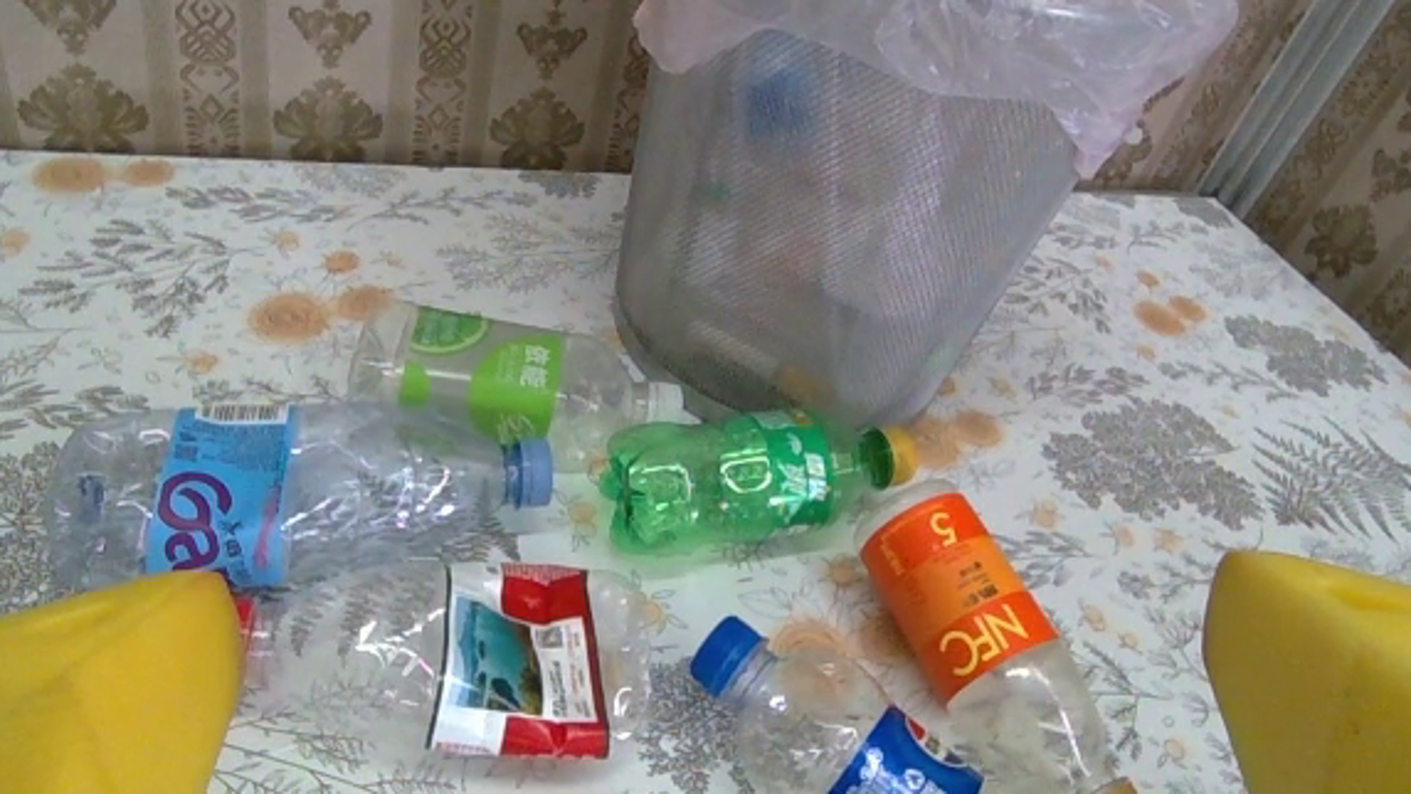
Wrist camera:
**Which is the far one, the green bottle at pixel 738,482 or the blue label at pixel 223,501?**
The green bottle

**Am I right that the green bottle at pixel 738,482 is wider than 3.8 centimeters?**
Yes

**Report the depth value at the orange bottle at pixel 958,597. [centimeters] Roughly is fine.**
About 41 centimeters

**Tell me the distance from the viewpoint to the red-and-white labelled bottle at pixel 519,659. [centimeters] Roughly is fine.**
About 37 centimeters

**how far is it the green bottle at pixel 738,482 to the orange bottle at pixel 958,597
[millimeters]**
About 107 millimeters

